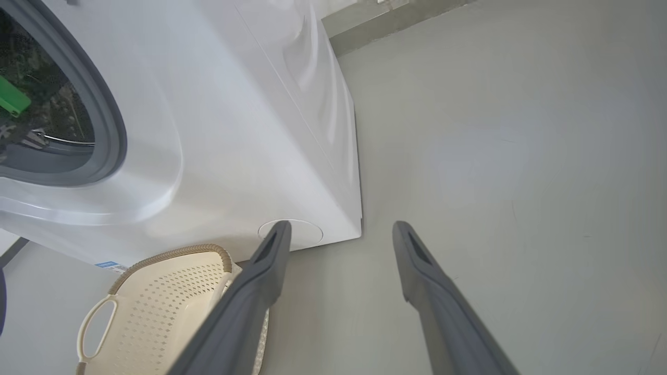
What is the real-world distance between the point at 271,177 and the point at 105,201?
0.277m

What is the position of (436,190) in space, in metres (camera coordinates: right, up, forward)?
(0.185, -0.005, 0.456)

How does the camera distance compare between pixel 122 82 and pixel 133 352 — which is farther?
pixel 133 352

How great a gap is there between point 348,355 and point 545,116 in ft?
1.709

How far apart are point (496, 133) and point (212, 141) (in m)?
0.477

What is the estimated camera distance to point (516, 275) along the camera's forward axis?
335mm

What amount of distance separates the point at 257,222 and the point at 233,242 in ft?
0.319

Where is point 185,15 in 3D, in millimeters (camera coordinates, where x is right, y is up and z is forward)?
(-102, 119, 170)

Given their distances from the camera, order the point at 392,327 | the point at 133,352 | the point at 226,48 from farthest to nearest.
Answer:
the point at 133,352 > the point at 392,327 > the point at 226,48

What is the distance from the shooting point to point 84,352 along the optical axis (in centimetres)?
38.4

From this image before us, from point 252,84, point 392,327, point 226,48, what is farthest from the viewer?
point 392,327

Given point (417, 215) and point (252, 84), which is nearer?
point (252, 84)

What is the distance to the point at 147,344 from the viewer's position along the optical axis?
45.6 cm

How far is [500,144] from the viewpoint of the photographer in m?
0.451

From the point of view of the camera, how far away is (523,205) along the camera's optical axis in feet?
1.244

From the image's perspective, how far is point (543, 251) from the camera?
13.23 inches

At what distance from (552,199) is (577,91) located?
0.236 metres

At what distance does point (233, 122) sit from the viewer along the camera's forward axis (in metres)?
0.246

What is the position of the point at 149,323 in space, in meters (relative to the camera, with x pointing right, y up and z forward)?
(-0.350, -0.258, 0.471)

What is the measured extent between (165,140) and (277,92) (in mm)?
140

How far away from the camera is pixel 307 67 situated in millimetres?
361

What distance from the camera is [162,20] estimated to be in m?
0.172
